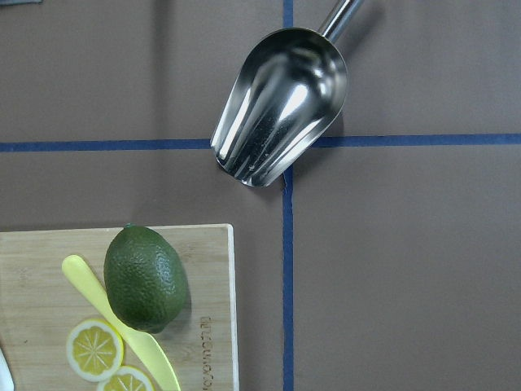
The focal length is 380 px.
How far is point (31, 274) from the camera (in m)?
0.370
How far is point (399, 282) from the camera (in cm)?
35.9
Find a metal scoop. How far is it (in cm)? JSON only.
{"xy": [288, 93], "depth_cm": 34.7}
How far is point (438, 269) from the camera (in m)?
0.356
